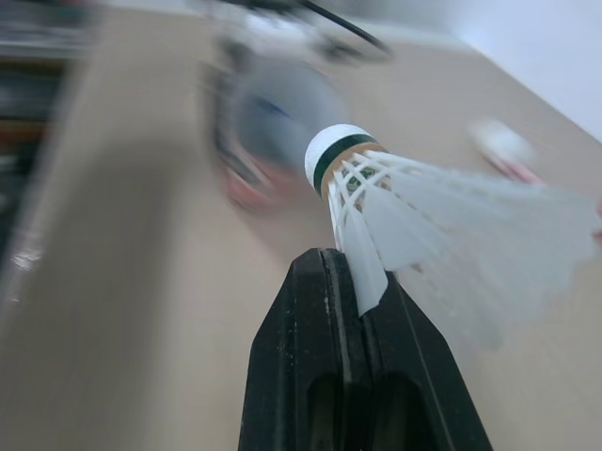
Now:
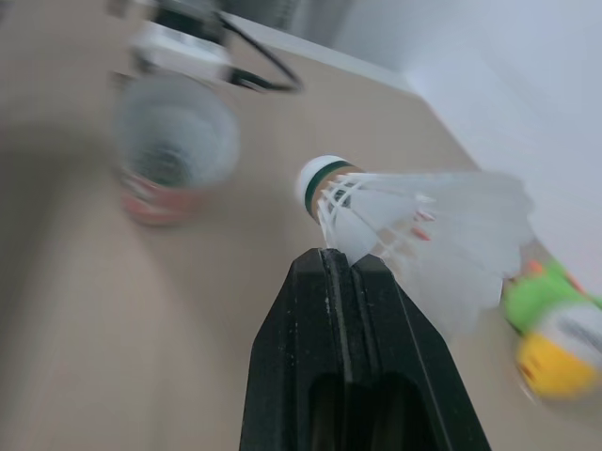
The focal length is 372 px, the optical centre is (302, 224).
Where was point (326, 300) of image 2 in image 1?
on the gripper
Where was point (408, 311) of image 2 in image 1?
on the gripper
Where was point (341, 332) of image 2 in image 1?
on the gripper
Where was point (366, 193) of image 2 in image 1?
moved
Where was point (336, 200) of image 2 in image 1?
moved
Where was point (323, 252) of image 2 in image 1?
on the gripper
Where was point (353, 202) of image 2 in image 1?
moved
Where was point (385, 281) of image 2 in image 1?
on the gripper
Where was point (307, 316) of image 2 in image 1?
on the gripper
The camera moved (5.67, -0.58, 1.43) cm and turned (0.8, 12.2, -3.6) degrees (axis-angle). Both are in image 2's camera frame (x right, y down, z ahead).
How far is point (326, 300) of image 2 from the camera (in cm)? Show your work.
Match in image 1: it moves with the camera, so can't triangulate
Estimated depth: about 6.8 cm
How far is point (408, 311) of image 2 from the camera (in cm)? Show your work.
Match in image 1: it moves with the camera, so can't triangulate
Estimated depth: about 6.9 cm
